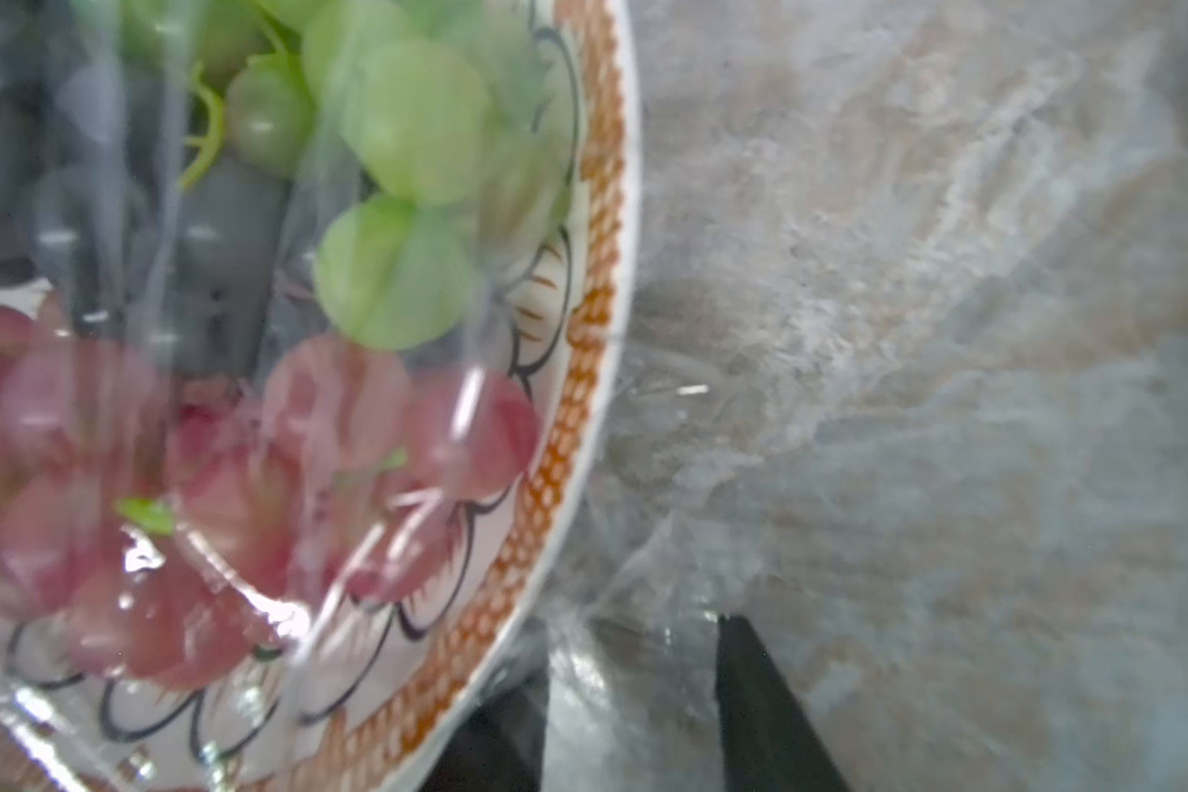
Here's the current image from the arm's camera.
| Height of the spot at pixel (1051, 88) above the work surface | 0.0in |
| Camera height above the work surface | 4.2in |
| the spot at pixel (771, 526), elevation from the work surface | 0.0in |
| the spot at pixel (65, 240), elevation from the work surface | 1.8in |
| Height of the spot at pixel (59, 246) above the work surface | 1.8in |
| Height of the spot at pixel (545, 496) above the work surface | 1.2in |
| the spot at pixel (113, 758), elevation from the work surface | 1.2in |
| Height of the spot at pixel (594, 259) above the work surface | 1.1in |
